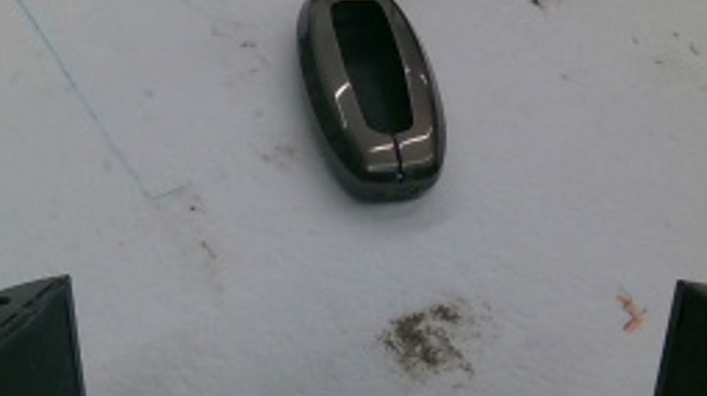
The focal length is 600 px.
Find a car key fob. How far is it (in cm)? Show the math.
Position in the image: (370, 87)
Edges: (308, 87), (421, 50)
Apparent size = sqrt((421 - 308)**2 + (87 - 50)**2) = 119 px
Actual size ~ 3.8 cm
Distance = focal length * actual size / apparent size = 600 * 3.8 / 119 = 19.2 cm
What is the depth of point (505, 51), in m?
0.219
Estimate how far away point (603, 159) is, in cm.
19.1
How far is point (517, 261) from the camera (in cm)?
16.9
